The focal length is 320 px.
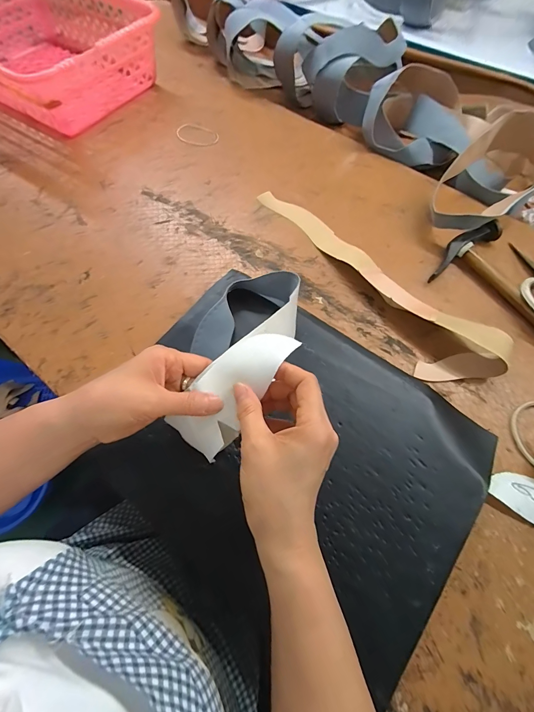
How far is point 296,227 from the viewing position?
536 mm

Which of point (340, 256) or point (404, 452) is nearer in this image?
point (404, 452)

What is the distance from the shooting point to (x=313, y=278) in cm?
49.0

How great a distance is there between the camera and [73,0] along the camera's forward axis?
68.9 cm

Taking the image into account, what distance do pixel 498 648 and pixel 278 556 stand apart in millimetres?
271

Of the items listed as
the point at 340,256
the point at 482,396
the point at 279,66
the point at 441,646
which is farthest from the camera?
the point at 279,66

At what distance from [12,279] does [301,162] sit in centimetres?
52.5

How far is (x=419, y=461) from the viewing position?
0.359 m

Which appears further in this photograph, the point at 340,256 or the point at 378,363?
the point at 340,256

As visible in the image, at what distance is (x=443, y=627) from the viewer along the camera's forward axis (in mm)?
309

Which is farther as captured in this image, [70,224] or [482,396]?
[70,224]

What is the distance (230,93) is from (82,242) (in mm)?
489

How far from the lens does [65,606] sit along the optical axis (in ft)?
0.658

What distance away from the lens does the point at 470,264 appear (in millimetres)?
484

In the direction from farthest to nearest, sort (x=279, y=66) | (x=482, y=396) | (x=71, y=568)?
(x=279, y=66) → (x=482, y=396) → (x=71, y=568)

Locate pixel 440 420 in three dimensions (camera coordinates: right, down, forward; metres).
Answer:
(0.206, 0.077, 0.377)

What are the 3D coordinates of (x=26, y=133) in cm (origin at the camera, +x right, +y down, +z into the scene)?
(-47.1, -43.6, 62.4)

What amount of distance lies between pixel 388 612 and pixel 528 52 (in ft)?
3.200

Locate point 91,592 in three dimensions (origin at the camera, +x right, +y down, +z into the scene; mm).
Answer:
(-120, 162, 218)

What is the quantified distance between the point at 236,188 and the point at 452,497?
565 millimetres

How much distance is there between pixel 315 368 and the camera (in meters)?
0.405

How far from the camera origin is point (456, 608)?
1.039 ft

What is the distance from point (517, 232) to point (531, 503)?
1.383ft
